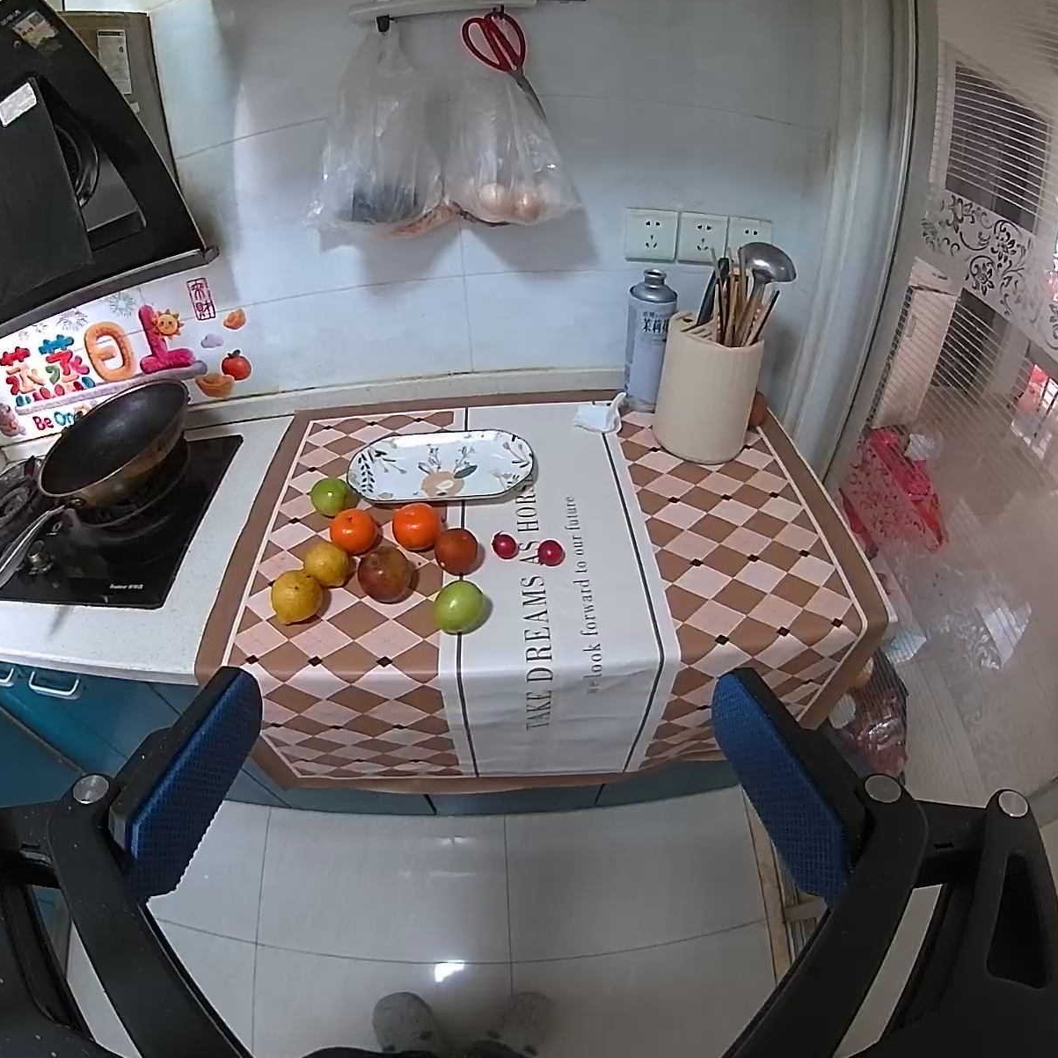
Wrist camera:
Prompt: Do you think the checkered cloth seen at x=755, y=591 or the black pan is closer to the camera?
(A) the black pan (B) the checkered cloth
Response: (B)

Prompt: What's nearer the camera in this picture, the patterned oval plate or the utensil holder seen at x=707, y=380?
(A) the utensil holder (B) the patterned oval plate
Response: (A)

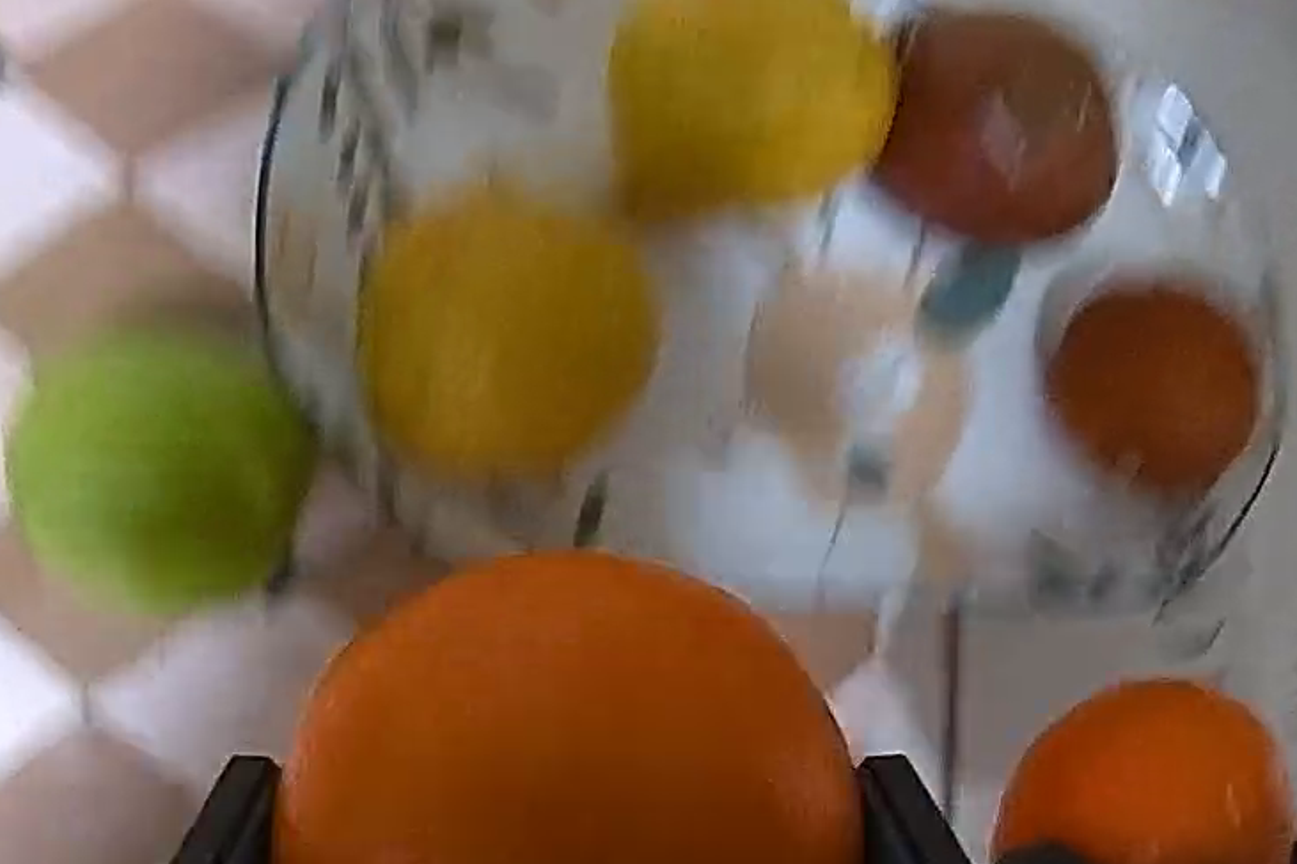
Prompt: Do you think the plate or the lemon seen at x=508, y=325 is closer to the camera?
(A) the plate (B) the lemon
Response: (B)

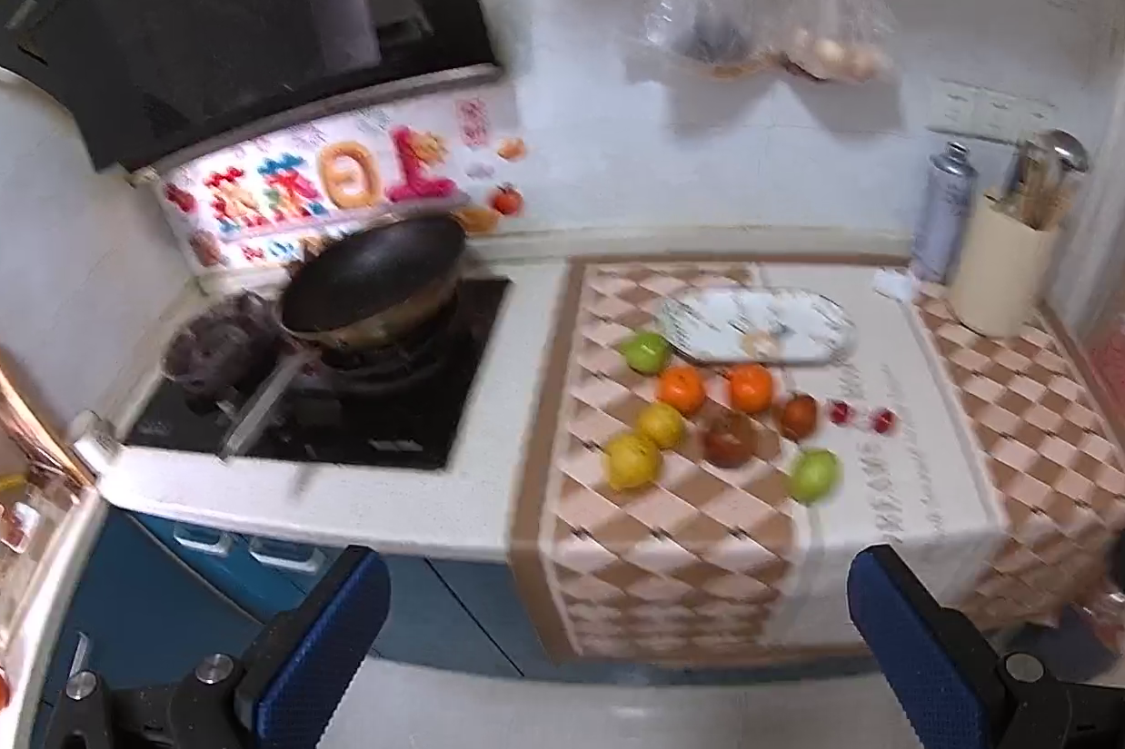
Prompt: Do you think the dark stove or the green fruit seen at x=816, y=470 is closer to the camera?
(A) the green fruit (B) the dark stove
Response: (A)

